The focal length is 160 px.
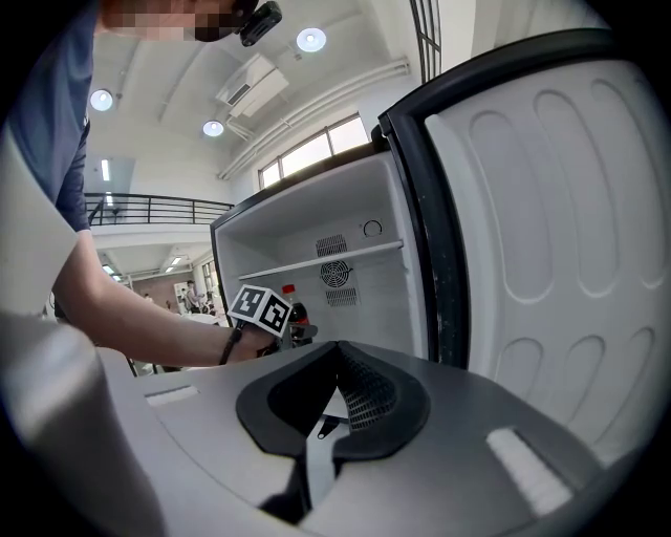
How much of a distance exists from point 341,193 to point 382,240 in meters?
0.172

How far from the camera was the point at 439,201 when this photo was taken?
10.6 cm

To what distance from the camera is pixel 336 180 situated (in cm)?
21.6

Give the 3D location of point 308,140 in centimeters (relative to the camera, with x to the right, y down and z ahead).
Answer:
(-74.9, -330.5, 348.3)

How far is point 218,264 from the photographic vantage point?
305 mm

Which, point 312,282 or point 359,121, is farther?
point 359,121

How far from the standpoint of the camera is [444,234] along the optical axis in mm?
109

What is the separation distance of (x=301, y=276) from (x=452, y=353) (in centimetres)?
41.8

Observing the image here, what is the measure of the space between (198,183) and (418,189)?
224.48 inches

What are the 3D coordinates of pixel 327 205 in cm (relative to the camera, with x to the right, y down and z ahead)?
(-1.9, -12.1, 30.1)

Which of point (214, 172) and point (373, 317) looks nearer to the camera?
point (373, 317)

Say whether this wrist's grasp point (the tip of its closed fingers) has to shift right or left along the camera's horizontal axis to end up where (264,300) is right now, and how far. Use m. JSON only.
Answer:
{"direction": "left", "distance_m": 0.110}

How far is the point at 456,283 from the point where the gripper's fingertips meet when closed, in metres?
0.108

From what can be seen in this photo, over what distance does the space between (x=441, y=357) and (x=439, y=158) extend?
0.571 feet

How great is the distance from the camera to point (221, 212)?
4.085 m

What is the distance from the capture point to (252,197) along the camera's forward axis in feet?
0.819

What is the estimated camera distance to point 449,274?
110 mm

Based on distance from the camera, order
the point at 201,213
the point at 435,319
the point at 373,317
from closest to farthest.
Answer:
the point at 435,319, the point at 373,317, the point at 201,213

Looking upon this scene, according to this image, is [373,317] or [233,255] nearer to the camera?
[233,255]

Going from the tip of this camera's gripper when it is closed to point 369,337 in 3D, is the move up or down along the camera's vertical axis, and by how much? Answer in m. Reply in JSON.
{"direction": "down", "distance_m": 0.147}

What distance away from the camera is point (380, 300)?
1.306ft

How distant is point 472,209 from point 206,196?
5645 millimetres

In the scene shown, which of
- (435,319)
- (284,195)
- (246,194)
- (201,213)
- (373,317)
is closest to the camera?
(435,319)

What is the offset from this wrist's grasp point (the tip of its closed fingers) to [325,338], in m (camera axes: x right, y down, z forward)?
(-0.030, 0.173, 0.363)

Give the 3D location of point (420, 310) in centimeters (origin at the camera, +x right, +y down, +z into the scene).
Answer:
(10.0, 5.4, 17.3)

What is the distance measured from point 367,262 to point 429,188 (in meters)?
0.294

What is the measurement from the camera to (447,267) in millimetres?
111
